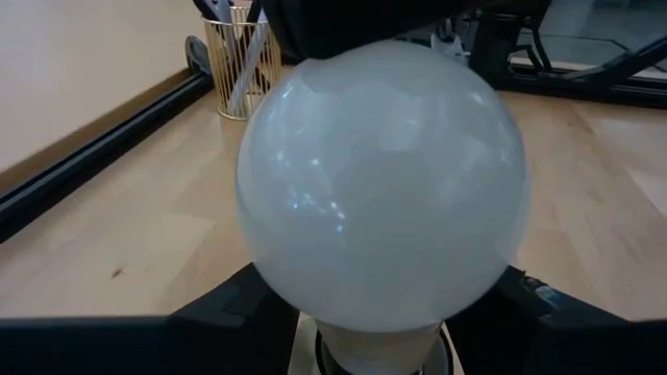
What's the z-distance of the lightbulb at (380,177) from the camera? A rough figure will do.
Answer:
5 cm
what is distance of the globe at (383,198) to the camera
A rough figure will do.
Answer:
5 cm
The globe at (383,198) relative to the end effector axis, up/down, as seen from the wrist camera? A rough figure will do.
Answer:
up by 4 cm
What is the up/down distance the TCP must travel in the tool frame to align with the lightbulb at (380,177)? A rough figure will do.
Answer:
up by 4 cm
